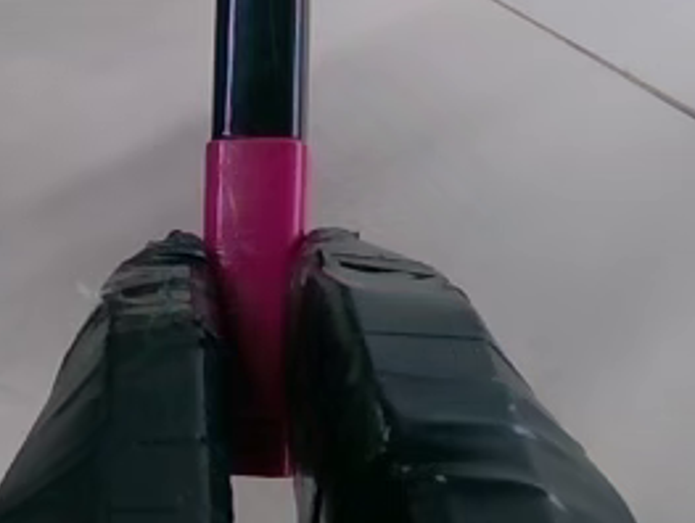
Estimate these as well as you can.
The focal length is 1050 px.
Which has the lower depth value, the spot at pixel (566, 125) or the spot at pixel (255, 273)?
the spot at pixel (255, 273)
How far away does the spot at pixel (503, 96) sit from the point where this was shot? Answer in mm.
309 millimeters
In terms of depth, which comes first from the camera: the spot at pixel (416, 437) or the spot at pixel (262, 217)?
the spot at pixel (416, 437)
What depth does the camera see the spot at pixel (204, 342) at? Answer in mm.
74 millimeters
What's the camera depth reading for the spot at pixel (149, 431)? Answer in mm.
65 millimeters
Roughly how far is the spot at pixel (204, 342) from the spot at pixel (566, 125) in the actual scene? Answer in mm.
242 millimeters
